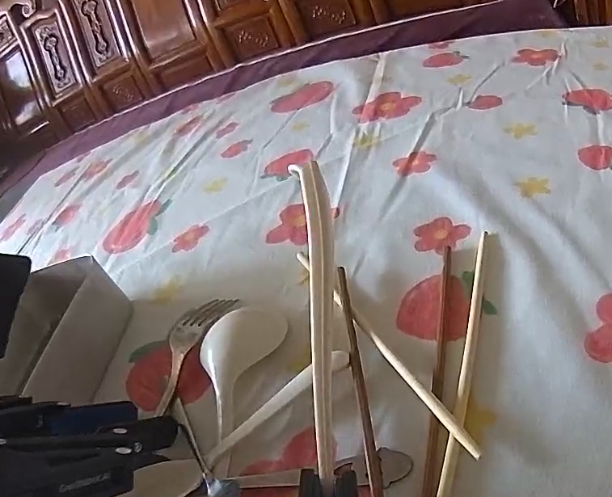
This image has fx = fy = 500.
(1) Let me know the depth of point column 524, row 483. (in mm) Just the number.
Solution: 172
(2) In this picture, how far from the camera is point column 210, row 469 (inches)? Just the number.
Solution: 9.2
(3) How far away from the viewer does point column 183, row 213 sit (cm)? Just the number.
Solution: 46.5
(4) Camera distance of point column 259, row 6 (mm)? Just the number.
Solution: 1236
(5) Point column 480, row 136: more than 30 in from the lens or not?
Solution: no
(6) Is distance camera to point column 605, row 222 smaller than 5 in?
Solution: no
